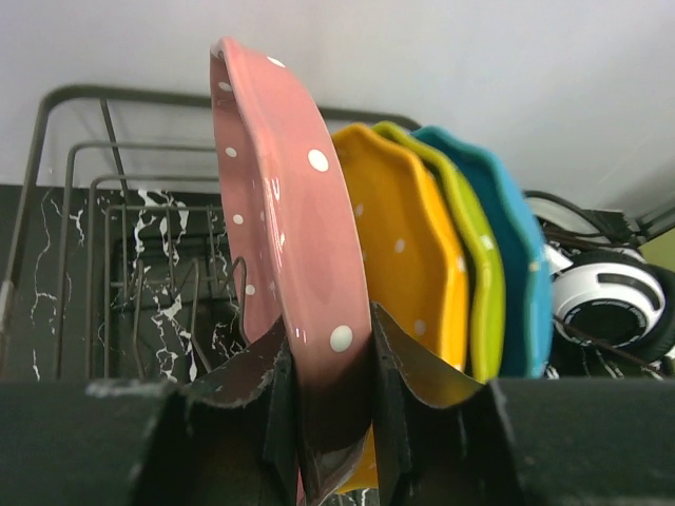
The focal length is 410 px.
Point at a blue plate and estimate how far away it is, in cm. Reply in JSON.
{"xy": [528, 336], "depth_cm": 17.6}
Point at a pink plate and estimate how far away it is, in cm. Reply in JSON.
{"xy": [289, 218], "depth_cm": 10.3}
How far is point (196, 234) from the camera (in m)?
0.34
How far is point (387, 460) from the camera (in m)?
0.09
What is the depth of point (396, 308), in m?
0.18
